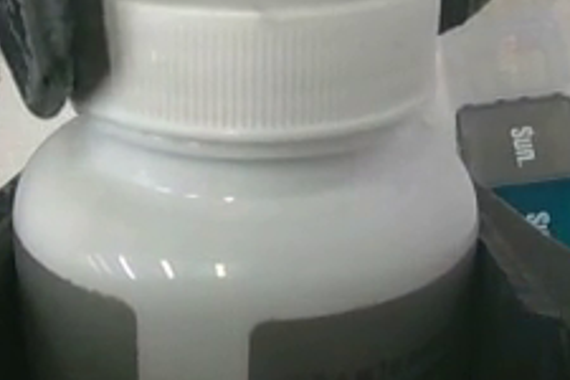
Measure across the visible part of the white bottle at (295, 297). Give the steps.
True size ≈ 4.7 cm
Edge pixels: (24, 297), (464, 297)
Size in the image = 464 − 24 = 440 px
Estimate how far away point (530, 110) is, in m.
0.314
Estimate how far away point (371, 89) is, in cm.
9.6
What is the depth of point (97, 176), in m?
0.103
